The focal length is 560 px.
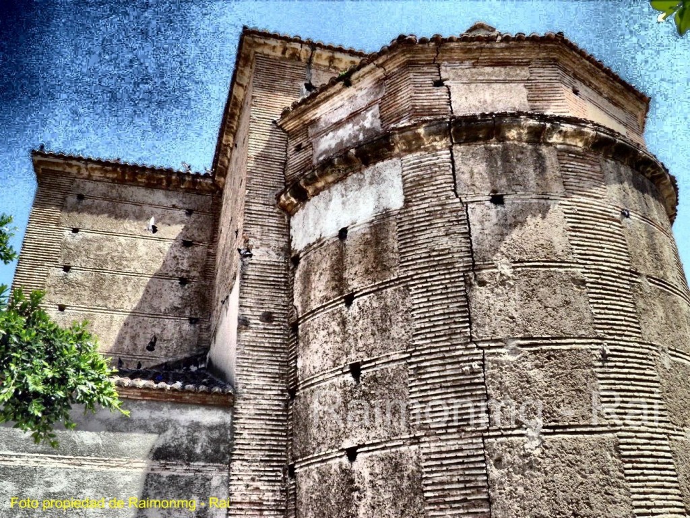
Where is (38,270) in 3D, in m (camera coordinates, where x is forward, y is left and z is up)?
(11.30, 6.18, -0.22)

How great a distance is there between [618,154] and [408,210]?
3.17 metres

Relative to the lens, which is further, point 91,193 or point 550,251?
point 91,193

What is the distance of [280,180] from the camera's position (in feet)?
31.6

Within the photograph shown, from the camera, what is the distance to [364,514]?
20.7ft

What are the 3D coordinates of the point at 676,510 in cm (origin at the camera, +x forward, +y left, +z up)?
(573, -339, -256)

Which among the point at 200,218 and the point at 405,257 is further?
the point at 200,218

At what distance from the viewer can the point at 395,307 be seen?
695 cm

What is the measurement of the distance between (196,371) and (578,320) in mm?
6500

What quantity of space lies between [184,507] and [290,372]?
7.10 ft

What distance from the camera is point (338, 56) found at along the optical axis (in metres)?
11.0

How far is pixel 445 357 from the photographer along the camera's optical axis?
6.37 m

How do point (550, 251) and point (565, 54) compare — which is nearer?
point (550, 251)

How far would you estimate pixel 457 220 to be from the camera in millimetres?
7043

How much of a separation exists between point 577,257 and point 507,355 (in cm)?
158

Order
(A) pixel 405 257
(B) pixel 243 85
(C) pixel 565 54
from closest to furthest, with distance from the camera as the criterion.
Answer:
(A) pixel 405 257 < (C) pixel 565 54 < (B) pixel 243 85

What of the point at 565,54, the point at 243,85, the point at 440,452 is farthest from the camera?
the point at 243,85

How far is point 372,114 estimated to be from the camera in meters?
8.68

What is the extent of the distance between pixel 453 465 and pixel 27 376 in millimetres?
4652

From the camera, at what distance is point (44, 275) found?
11.3 m

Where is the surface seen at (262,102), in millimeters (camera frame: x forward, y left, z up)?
(10273, 1512, 2870)

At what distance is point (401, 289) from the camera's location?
6980mm

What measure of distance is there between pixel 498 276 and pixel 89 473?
5607 millimetres
